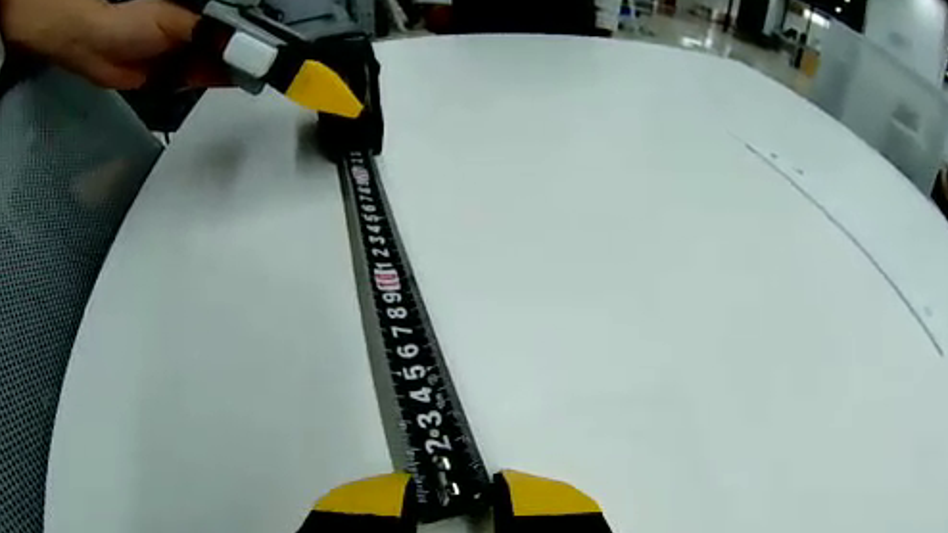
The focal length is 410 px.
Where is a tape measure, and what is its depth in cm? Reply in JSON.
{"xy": [428, 434], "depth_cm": 12.6}
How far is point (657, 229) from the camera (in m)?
0.215
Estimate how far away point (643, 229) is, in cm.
21.6
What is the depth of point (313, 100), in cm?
23.8
